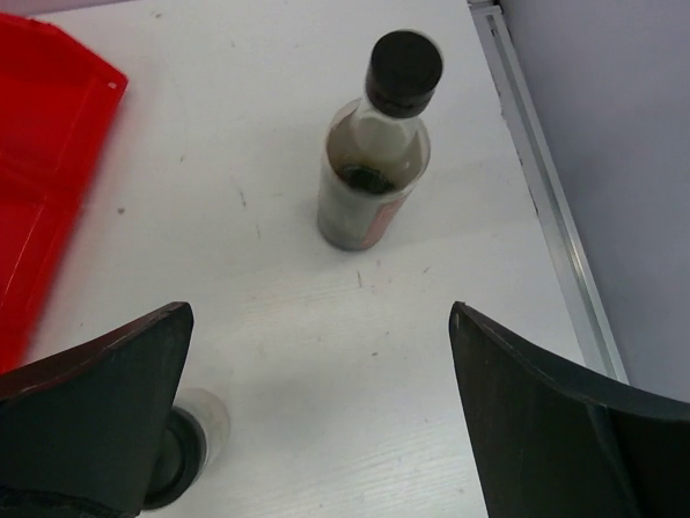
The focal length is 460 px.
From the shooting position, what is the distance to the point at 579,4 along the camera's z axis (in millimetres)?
427

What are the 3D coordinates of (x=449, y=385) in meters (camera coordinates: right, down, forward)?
(0.095, 0.115, 0.412)

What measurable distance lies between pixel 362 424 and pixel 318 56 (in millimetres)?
363

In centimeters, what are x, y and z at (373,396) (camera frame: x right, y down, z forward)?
(2.5, 12.3, 40.4)

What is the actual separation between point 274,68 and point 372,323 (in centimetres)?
27.3

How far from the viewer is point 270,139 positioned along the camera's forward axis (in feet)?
1.455

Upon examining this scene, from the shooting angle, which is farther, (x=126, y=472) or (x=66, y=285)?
(x=66, y=285)

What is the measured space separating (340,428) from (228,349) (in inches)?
4.77

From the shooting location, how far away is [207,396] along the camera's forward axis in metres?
0.390

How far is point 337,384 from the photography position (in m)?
0.403

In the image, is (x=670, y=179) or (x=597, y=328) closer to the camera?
(x=670, y=179)

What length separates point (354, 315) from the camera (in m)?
0.417

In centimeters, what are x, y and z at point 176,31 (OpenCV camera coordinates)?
(-17.2, -23.1, 45.8)

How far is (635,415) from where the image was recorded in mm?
61

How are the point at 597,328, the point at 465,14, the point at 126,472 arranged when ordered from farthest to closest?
the point at 465,14 → the point at 597,328 → the point at 126,472

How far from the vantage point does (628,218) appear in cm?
42.6

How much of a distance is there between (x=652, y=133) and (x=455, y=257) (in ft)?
0.631

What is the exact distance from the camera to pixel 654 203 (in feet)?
1.291

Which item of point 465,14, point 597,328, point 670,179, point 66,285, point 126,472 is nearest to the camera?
point 126,472

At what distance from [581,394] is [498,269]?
1.234 ft

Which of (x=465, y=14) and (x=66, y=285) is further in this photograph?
(x=465, y=14)

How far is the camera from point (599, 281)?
47.5 centimetres

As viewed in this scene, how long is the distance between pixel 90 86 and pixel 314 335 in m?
0.295
